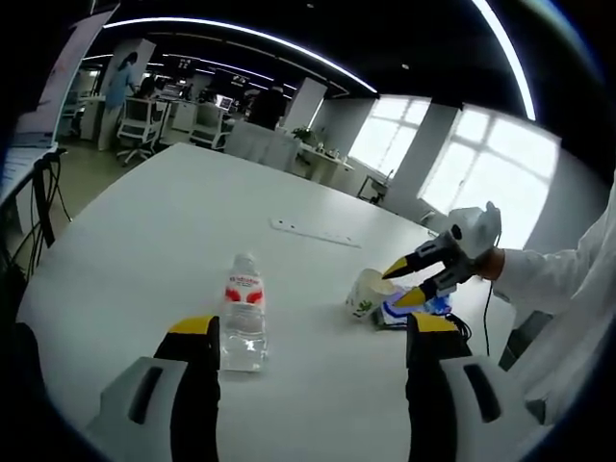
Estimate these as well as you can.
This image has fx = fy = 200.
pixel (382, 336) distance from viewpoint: 32.0 cm
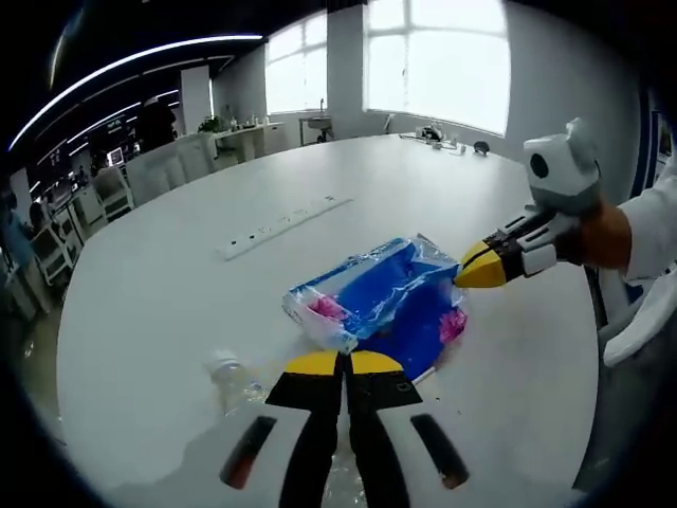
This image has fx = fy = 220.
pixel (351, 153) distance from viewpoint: 86.1 cm
